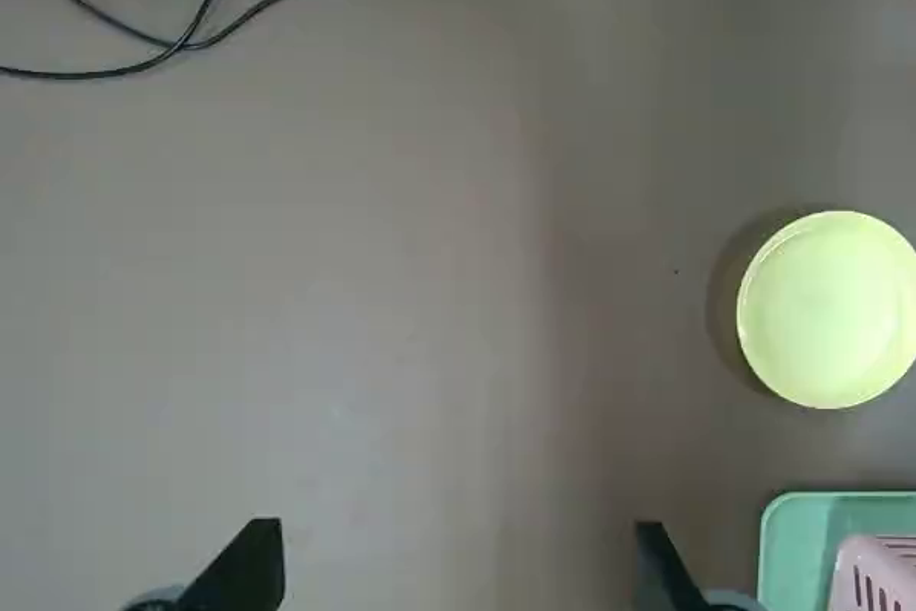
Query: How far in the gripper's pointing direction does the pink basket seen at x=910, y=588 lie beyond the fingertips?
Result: 9.0 inches
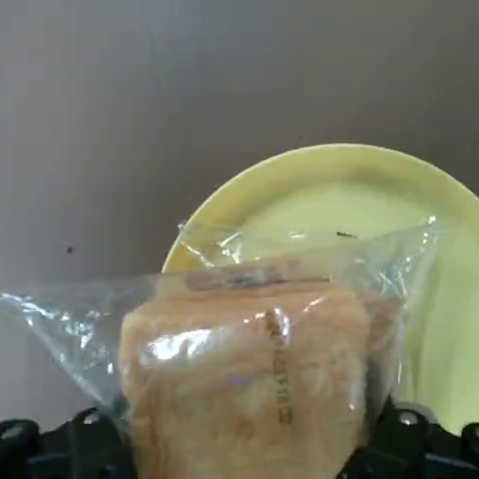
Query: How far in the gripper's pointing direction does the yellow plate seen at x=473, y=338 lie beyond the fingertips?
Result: 1.7 inches
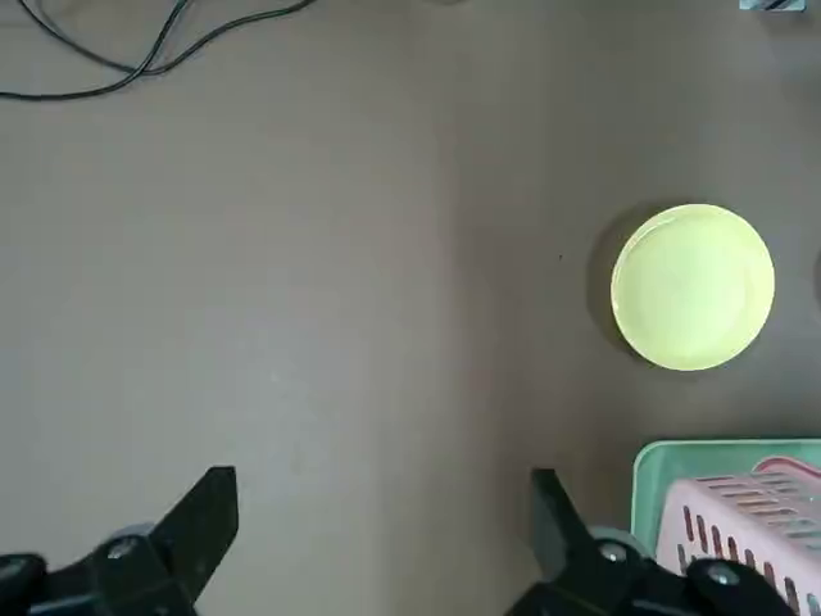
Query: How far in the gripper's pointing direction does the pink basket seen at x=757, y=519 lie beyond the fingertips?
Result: 9.4 inches
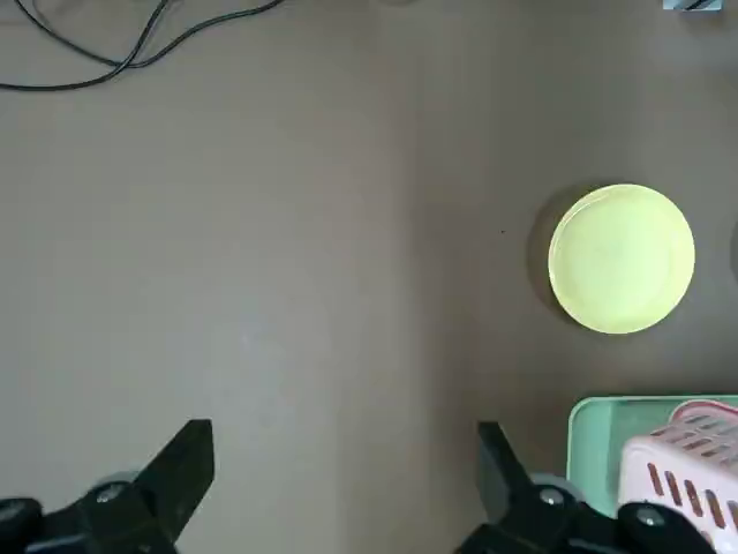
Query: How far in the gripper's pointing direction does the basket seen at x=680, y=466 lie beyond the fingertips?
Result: 7.8 inches
